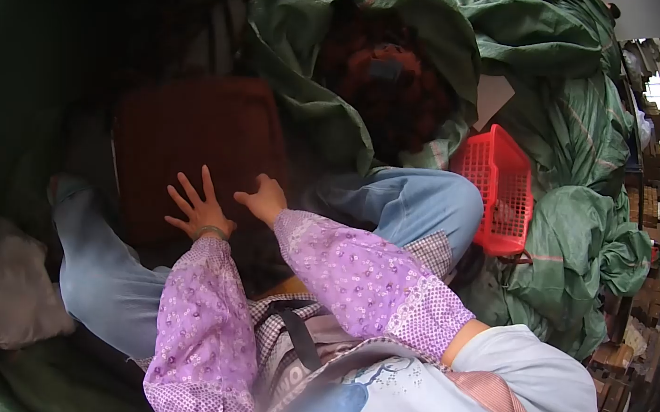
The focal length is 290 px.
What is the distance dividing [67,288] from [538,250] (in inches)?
54.31

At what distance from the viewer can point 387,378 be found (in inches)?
7.82

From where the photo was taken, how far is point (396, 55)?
588 millimetres

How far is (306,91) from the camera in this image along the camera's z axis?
637mm

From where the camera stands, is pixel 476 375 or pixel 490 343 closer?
pixel 476 375

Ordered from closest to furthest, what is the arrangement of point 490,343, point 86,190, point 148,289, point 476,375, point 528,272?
point 476,375 < point 490,343 < point 148,289 < point 86,190 < point 528,272

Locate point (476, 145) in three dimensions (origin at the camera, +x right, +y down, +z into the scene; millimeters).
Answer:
(435, -184, 763)

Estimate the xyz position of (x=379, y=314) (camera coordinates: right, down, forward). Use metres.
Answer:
(0.054, 0.112, 0.284)

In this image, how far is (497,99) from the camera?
1.063m

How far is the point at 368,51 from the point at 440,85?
287 mm

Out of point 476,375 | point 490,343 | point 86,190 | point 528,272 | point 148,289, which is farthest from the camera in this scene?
point 528,272

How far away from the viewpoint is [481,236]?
68.3cm

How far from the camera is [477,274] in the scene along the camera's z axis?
1.019m

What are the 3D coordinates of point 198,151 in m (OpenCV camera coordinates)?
(-0.229, -0.101, 0.469)

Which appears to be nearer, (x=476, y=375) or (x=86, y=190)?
(x=476, y=375)

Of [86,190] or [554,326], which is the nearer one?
[86,190]

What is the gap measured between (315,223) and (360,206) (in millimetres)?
290

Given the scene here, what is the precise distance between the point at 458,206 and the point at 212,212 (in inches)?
16.47

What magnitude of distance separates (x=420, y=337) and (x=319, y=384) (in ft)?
0.336

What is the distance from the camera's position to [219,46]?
0.674 metres

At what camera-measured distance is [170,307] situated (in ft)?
0.952

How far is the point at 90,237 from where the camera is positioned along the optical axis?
320 millimetres

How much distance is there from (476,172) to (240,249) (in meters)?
0.692
